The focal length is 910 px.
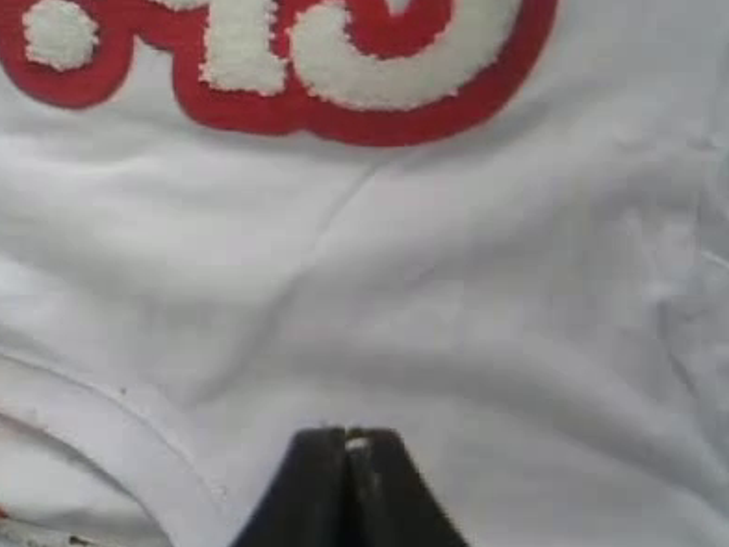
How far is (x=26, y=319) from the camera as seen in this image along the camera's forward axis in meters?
0.270

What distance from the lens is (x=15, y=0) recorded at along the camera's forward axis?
249 millimetres

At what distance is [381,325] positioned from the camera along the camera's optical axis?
262mm

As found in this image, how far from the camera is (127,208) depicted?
260mm

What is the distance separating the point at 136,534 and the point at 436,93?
160mm

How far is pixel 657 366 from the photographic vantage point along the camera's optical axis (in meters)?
0.260

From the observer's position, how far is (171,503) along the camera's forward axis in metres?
0.274

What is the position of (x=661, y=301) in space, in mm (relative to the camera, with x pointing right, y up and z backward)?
(82, -8, -256)

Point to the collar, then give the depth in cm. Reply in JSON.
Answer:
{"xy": [86, 425], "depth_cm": 27.6}

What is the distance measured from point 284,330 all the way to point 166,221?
4.7 cm

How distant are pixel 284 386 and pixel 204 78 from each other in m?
0.091

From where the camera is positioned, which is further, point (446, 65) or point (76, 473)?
point (76, 473)

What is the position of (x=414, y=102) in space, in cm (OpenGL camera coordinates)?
(1.4, 4.6, -24.7)

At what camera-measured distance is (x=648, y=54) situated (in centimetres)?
24.3

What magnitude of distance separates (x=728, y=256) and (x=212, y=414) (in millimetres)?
153

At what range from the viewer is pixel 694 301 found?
256 mm
